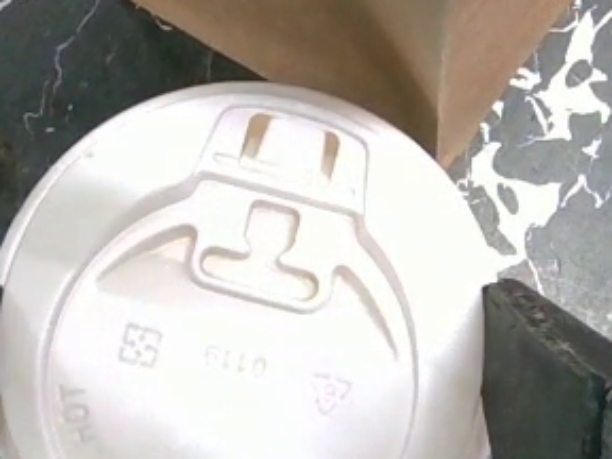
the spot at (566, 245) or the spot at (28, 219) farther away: the spot at (566, 245)
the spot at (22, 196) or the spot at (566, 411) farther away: the spot at (22, 196)
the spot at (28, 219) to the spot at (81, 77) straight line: 6 in
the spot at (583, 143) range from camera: 11 in
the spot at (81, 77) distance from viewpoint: 11 in
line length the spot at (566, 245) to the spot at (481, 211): 1 in
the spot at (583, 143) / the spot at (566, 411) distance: 7 in
